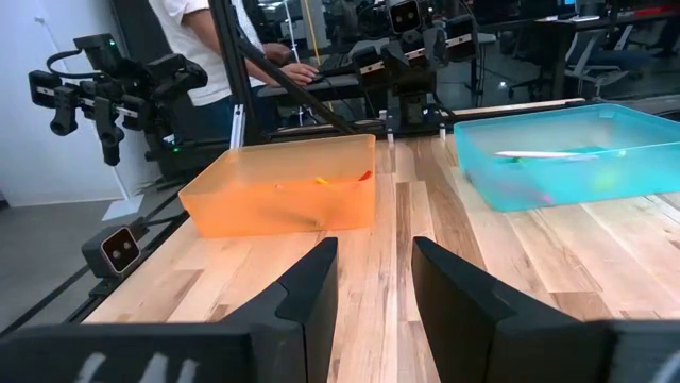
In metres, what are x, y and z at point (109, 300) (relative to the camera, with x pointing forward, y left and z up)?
(0.366, 0.255, -0.117)

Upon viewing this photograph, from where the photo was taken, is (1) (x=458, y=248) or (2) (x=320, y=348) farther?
(1) (x=458, y=248)

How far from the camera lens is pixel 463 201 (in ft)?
1.540

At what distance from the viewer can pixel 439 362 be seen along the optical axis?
0.274 ft

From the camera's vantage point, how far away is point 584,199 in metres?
0.411

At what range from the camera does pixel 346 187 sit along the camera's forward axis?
40.5 cm

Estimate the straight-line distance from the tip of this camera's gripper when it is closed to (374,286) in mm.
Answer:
240

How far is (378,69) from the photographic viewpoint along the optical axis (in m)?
0.543

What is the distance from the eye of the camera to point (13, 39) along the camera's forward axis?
8.377ft

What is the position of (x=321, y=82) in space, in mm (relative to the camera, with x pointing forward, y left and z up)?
(1179, 88, 376)

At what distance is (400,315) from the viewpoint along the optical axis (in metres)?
0.300

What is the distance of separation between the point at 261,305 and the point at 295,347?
0.044 ft

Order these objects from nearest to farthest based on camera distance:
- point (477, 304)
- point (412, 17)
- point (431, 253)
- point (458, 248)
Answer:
point (477, 304) → point (431, 253) → point (458, 248) → point (412, 17)

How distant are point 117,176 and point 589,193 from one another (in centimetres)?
347.4

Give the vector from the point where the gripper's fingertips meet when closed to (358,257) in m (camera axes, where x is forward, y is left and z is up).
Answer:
(0.274, -0.002, -0.054)

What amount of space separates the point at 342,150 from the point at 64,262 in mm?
2482

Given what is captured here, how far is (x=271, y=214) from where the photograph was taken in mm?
433

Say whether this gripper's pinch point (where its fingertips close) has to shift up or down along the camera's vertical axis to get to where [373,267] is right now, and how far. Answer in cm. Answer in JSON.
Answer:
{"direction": "down", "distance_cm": 6.1}

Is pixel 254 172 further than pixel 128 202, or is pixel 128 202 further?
pixel 128 202

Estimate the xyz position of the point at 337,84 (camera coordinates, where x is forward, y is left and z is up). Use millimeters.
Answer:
(1166, 33, 364)

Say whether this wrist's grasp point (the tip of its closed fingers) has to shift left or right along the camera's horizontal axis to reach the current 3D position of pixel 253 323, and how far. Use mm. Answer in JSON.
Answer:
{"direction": "left", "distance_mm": 26}

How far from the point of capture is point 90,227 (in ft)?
8.640

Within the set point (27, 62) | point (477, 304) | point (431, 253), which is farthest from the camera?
point (27, 62)

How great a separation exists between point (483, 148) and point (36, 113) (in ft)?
11.945

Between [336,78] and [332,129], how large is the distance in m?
0.510

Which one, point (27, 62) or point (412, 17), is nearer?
point (412, 17)

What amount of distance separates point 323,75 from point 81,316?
1.062 metres
